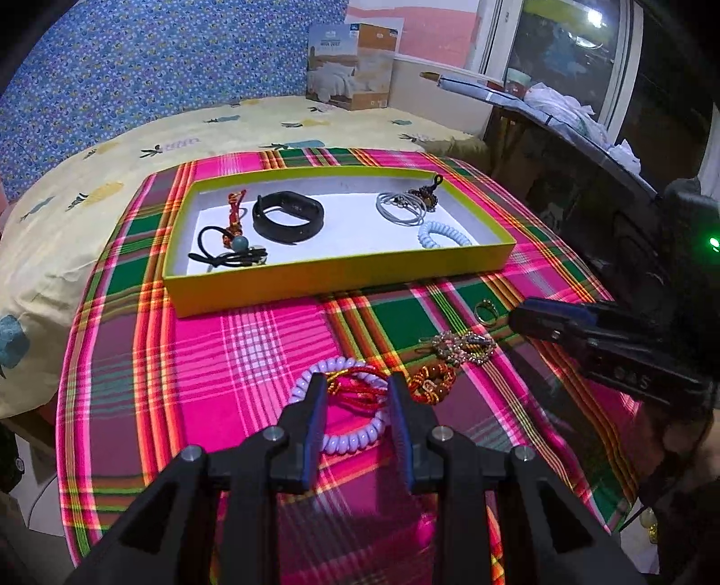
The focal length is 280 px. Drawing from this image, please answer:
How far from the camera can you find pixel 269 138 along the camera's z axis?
656mm

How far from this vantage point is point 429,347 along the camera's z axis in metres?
0.17

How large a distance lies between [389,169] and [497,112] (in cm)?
115.5

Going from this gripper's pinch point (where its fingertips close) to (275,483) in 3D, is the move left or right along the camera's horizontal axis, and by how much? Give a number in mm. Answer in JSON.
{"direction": "left", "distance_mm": 22}

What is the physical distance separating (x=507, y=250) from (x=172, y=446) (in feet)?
0.93

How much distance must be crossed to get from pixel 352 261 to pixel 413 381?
0.08 metres

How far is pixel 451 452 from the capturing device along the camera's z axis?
0.224 ft

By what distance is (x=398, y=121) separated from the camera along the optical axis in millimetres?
1125

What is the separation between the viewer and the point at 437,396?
143mm

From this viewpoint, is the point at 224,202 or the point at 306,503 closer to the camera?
the point at 306,503

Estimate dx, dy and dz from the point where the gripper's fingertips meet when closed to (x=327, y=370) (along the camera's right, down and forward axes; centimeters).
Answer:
(-1.5, -0.3, 1.1)

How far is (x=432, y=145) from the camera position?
829 millimetres

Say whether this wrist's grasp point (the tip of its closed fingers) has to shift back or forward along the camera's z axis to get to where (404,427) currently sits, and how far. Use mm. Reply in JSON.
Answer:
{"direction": "back", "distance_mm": 46}

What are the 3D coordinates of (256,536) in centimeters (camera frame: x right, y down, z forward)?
(-2.1, 4.8, 4.1)

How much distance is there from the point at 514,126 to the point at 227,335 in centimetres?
113.8

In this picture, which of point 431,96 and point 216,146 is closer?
point 216,146

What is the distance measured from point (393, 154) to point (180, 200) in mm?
348

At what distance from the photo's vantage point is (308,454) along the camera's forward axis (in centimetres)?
7.3

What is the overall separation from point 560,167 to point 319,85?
1.31m

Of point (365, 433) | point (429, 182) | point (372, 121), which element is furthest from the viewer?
point (372, 121)

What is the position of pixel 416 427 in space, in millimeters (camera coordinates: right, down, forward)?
(20, 39, 83)

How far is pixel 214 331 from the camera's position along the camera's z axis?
0.15m

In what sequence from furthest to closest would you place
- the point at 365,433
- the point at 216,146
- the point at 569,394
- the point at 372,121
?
the point at 372,121 > the point at 216,146 > the point at 569,394 > the point at 365,433

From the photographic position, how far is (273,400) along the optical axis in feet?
0.43

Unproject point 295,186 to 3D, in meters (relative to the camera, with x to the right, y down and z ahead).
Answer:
(-0.063, -0.127, 0.263)

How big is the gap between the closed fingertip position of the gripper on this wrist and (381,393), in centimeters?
1.7

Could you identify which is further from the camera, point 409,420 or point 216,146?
point 216,146
